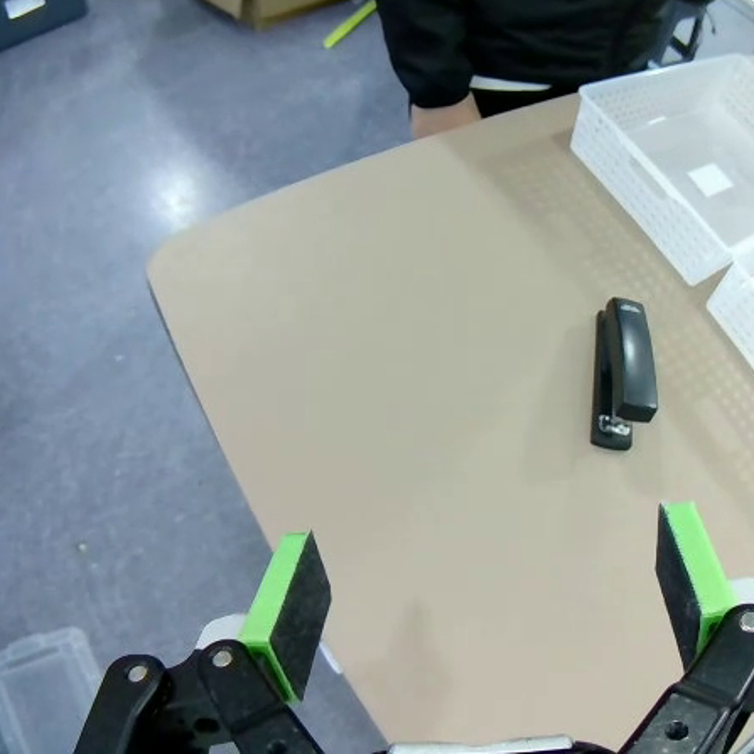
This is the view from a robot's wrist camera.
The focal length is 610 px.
Q: Depth to the stapler at 624,375, please.
A: Maybe 0.426 meters.
Q: longest dimension the stapler at 624,375
A: around 0.119 meters
